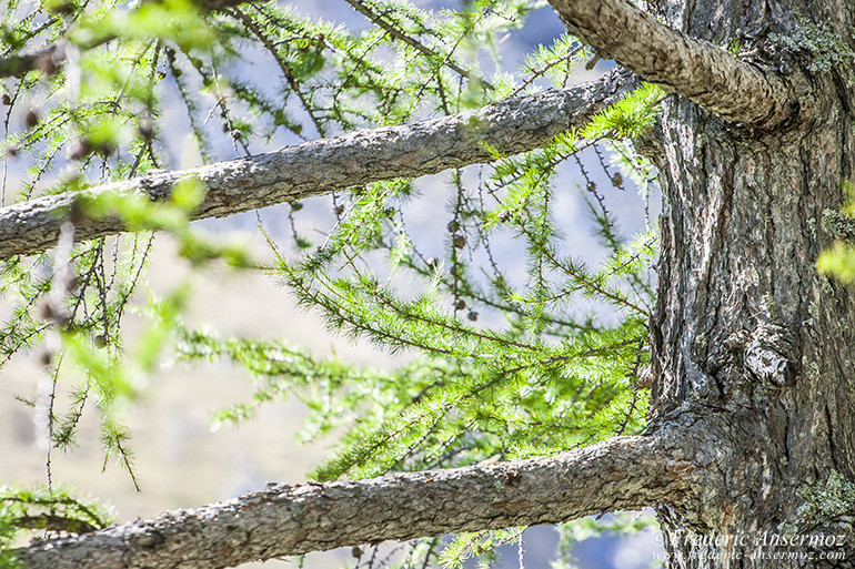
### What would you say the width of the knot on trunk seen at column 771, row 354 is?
0.3 feet.

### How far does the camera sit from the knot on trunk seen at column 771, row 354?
5.1 feet.

